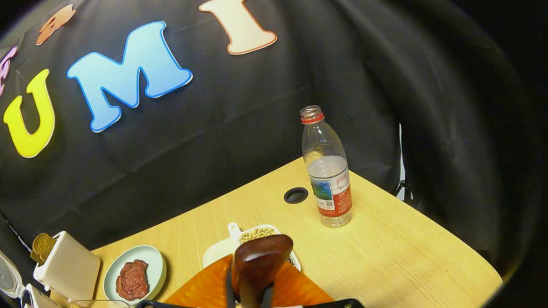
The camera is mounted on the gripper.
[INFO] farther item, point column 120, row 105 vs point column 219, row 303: point column 120, row 105
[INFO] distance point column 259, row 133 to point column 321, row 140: 0.35 m
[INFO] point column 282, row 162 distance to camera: 0.64 m
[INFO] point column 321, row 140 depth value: 0.25 m
